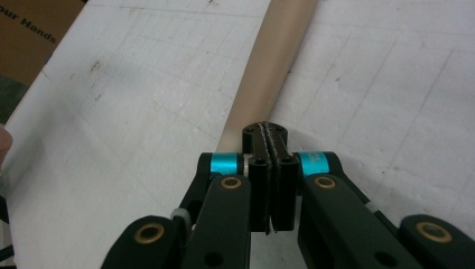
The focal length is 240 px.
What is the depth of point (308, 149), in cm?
10.2
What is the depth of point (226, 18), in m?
0.168
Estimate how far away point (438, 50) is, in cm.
9.0
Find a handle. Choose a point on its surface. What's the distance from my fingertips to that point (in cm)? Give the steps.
Where the fingertips would meet: pixel (257, 148), depth ≈ 11.2 cm
Handle: pixel (277, 62), depth ≈ 10.0 cm
Ahead = object depth − fingertip depth = 10.0 − 11.2 = -1.2 cm
Right of the fingertips ≈ 0.7 cm
Down from the fingertips ≈ -3.6 cm
Straight-line distance = √(ahead² + right² + down²) = √((-1.2)² + 0.7² + (-3.6)²) = 3.9 cm
